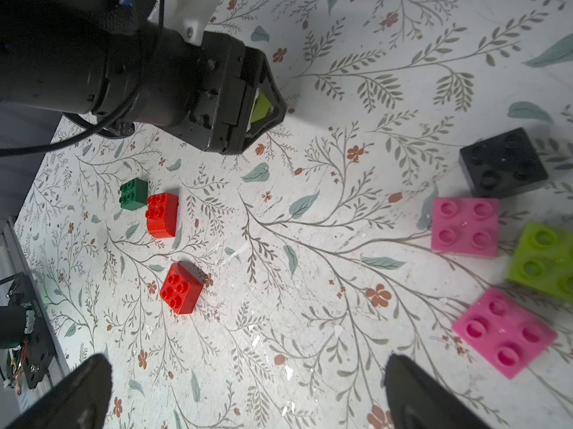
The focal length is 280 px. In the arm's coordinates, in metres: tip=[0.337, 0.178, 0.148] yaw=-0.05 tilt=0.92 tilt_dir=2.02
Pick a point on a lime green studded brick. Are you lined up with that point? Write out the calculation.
Lime green studded brick: at (560, 260)
Spot straight below the gripper: (354, 338)
Gap right in the picture: about 0.112 m
Gap up in the picture: about 0.041 m
Picture right, in the arm's axes = (cos(yaw), sin(yaw)) = (cos(-0.05), sin(-0.05)) = (0.999, -0.050)
Picture up, in the arm's axes = (-sin(yaw), cos(yaw)) = (0.050, 0.999)
Move = gap right * picture right + gap up * picture up = 0.112 * (0.999, -0.050) + 0.041 * (0.050, 0.999) = (0.114, 0.035) m
Target = tip + move = (0.337, 0.178) + (0.114, 0.035) = (0.451, 0.213) m
Distance to move = sqrt(0.114^2 + 0.035^2) = 0.119 m
Lined up (within 0.02 m)? 0.119 >= 0.02, so no
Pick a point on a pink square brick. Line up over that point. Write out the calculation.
Pink square brick: at (504, 333)
Spot straight below the gripper: (354, 338)
Gap right in the picture: about 0.083 m
Gap up in the picture: about 0.008 m
Picture right, in the arm's axes = (cos(yaw), sin(yaw)) = (cos(-0.05), sin(-0.05)) = (0.999, -0.050)
Picture up, in the arm's axes = (-sin(yaw), cos(yaw)) = (0.050, 0.999)
Move = gap right * picture right + gap up * picture up = 0.083 * (0.999, -0.050) + 0.008 * (0.050, 0.999) = (0.083, 0.004) m
Target = tip + move = (0.337, 0.178) + (0.083, 0.004) = (0.420, 0.182) m
Distance to move = sqrt(0.083^2 + 0.004^2) = 0.083 m
Lined up before moving (within 0.02 m)? 0.083 >= 0.02, so no
